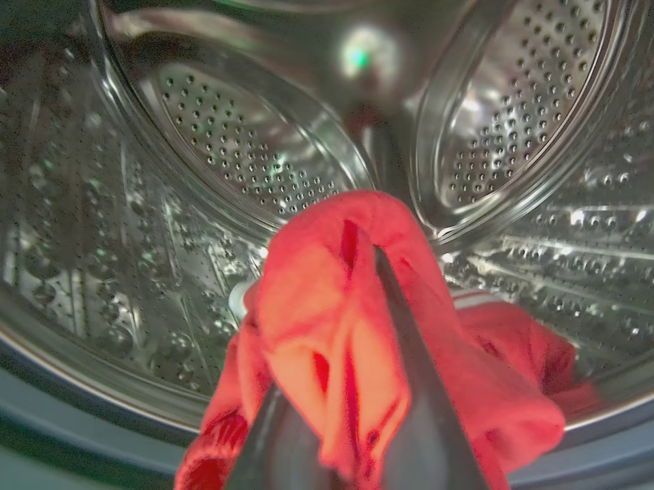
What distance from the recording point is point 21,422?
12.5 cm

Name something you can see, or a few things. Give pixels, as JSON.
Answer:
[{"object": "clothes", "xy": [325, 327]}, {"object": "perforated steel drum", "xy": [236, 143]}]

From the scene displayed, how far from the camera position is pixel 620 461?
14.5 cm

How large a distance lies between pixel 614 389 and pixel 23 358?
277 millimetres

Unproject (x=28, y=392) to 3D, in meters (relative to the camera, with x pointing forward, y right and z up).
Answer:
(0.130, -0.109, -0.054)

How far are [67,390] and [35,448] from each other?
2.3 centimetres

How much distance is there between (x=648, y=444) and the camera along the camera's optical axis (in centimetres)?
14.1

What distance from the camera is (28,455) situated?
12.4 centimetres

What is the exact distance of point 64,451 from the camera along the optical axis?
0.136 metres

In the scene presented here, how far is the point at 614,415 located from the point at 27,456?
0.259 m

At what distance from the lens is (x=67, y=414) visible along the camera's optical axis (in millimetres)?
143

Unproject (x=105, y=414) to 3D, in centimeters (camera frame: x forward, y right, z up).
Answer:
(15.8, -9.8, -7.6)

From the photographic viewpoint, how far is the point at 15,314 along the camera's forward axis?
13.1 cm

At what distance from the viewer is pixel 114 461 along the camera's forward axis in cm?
15.1
